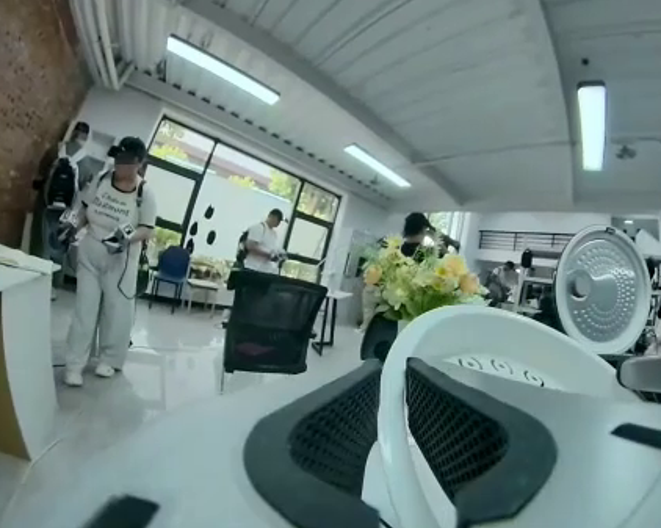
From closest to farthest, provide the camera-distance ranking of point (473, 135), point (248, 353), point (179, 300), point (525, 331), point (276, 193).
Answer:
point (525, 331) < point (248, 353) < point (473, 135) < point (179, 300) < point (276, 193)

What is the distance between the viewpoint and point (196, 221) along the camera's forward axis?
3557 millimetres

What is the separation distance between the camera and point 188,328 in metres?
2.673

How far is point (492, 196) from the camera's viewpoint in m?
3.309

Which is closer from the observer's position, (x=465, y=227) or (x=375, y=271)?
(x=375, y=271)

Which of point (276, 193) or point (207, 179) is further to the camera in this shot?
point (276, 193)

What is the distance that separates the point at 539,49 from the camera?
750 mm

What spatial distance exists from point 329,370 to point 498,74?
3208 mm

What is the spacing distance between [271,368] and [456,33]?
2.544 meters

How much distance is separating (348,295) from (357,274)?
4.492ft

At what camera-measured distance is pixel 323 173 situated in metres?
4.207

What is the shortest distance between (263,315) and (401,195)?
13.756 ft

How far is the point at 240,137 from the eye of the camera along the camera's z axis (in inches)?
136.00

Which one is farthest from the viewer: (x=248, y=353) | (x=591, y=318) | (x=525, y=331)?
(x=248, y=353)

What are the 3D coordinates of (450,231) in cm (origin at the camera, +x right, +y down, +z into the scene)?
(266.3, -72.4, 480.5)

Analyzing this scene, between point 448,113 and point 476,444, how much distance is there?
8.952 feet

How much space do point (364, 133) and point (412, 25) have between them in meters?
1.519

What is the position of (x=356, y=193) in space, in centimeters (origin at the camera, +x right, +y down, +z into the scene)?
(50.4, -145.8, 475.1)

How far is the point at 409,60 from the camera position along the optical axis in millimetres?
1485

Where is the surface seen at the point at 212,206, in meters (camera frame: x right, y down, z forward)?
(-1.881, -0.869, 3.630)

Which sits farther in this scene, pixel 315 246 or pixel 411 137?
pixel 315 246

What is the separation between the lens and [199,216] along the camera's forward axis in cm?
356.9

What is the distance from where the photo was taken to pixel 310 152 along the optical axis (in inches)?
153.82
